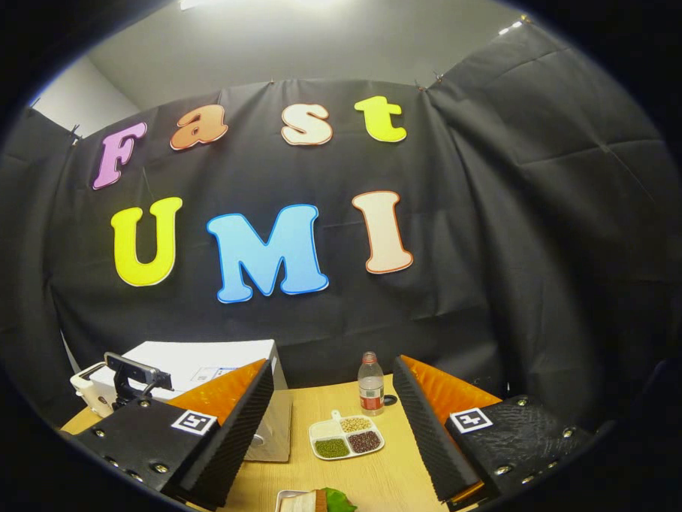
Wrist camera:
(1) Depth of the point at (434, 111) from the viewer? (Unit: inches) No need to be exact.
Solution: 33 in
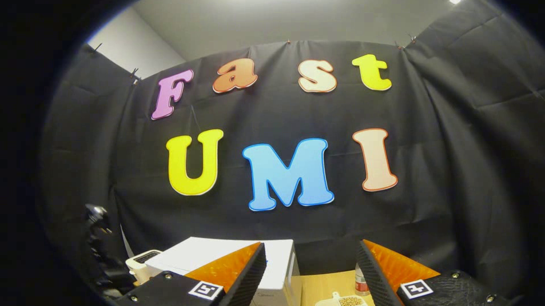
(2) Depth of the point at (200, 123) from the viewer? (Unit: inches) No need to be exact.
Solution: 32 in
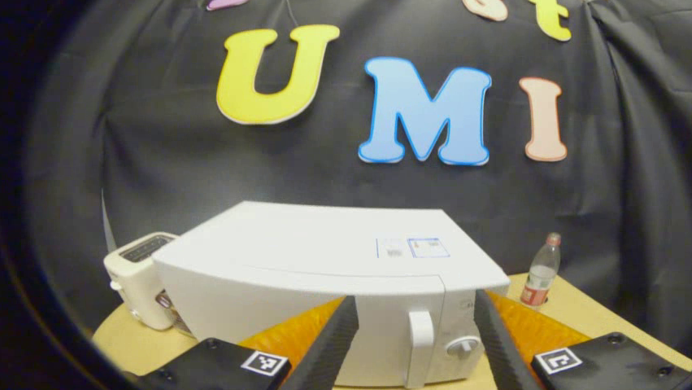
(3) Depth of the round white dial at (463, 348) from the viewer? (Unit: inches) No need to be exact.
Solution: 10 in
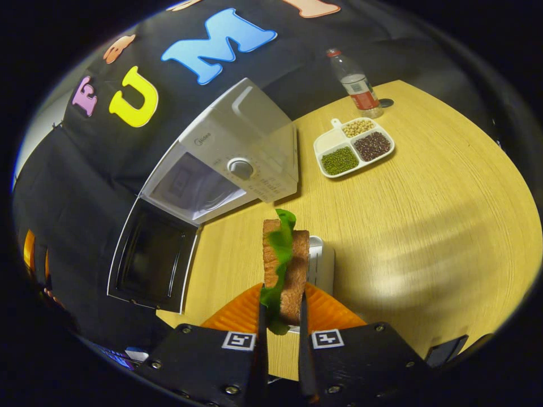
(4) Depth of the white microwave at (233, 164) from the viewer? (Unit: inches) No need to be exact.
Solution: 11 in
